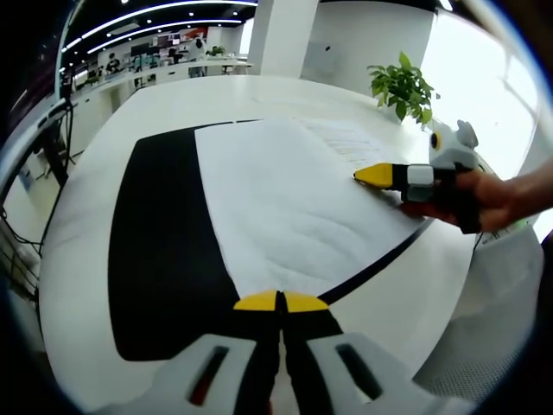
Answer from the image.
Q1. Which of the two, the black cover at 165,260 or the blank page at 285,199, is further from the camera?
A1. the blank page

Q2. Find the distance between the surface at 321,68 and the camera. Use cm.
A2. about 247.8 cm

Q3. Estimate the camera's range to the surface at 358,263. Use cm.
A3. about 14.5 cm

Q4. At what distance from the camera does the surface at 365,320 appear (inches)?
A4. about 4.5 in

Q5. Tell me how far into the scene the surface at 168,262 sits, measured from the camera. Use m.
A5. about 0.121 m

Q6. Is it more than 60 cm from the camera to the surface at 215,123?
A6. no

